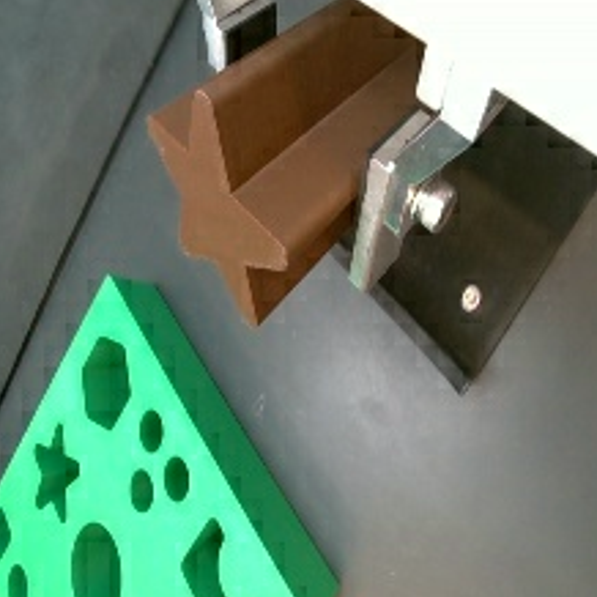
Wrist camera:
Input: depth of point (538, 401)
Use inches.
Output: about 10 inches
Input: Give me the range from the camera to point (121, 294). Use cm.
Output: about 31 centimeters
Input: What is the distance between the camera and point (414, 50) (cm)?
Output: about 15 centimeters
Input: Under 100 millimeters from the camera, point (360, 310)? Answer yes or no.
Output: no
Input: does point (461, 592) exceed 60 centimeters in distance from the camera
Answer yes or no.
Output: no
